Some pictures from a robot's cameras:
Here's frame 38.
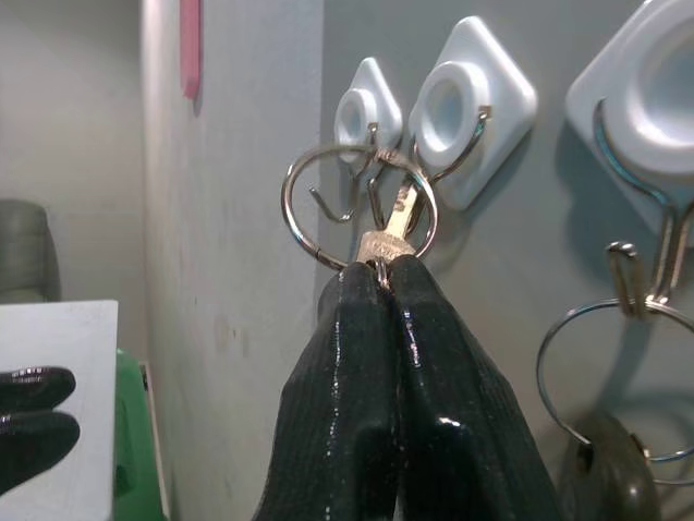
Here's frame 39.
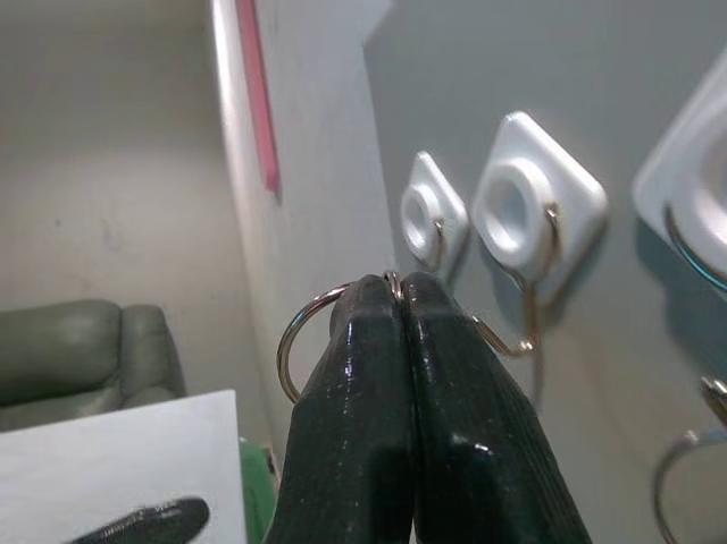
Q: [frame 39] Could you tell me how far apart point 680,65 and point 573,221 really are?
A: about 0.038 m
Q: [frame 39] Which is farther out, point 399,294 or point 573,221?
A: point 573,221
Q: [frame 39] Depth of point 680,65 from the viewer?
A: about 0.086 m
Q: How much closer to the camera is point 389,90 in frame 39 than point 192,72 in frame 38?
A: 0.315 m
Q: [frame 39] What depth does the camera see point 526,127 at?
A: about 0.123 m
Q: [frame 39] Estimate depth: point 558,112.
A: about 0.116 m
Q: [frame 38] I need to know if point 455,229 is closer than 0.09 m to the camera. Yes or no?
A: no
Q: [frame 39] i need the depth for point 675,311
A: about 0.095 m
